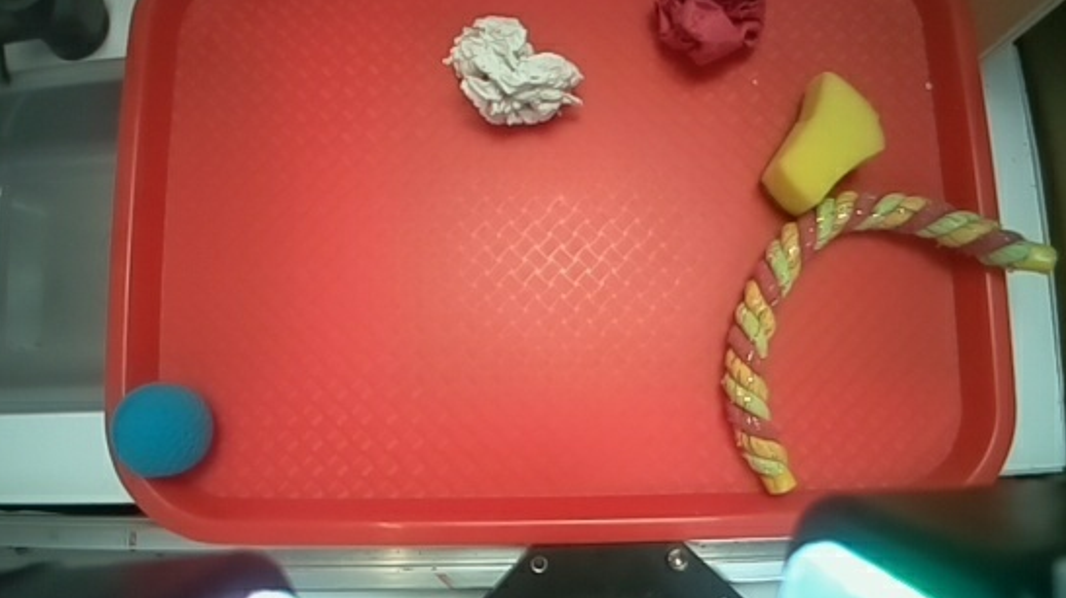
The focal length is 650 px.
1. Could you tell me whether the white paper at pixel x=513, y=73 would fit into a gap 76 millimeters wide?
Yes.
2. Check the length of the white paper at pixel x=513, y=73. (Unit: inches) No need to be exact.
It comes to about 2 inches.
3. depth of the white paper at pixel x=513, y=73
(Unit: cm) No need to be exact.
Around 29 centimeters.
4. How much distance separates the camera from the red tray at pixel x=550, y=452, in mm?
Close to 287 millimeters.
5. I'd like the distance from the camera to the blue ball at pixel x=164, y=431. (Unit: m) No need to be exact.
About 0.26 meters from the camera.
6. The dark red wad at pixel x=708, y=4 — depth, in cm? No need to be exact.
27 centimeters from the camera.
